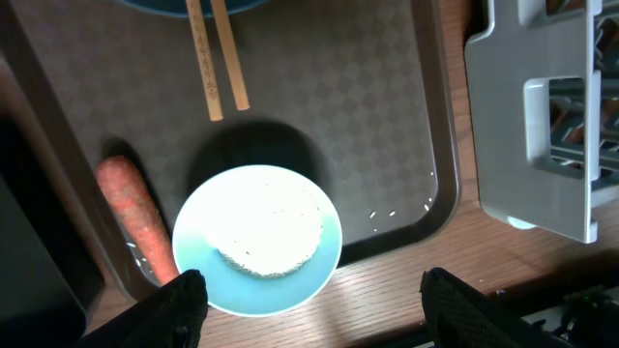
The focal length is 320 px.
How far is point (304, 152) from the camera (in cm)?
25.9
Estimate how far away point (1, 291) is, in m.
0.252
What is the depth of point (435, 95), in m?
0.258
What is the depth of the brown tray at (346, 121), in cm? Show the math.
Physical size ~ 30.5 cm
Edges: (51, 152), (450, 107)
Size in the image = sqrt((450 - 51)**2 + (152 - 107)**2) = 402 px
Depth = focal length * physical size / size in the image = 320 * 30.5 / 402 = 24.3 cm
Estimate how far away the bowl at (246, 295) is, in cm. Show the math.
Physical size ~ 11.8 cm
Edges: (206, 181), (311, 297)
Size in the image = sqrt((311 - 206)**2 + (297 - 181)**2) = 156 px
Depth = focal length * physical size / size in the image = 320 * 11.8 / 156 = 24.2 cm
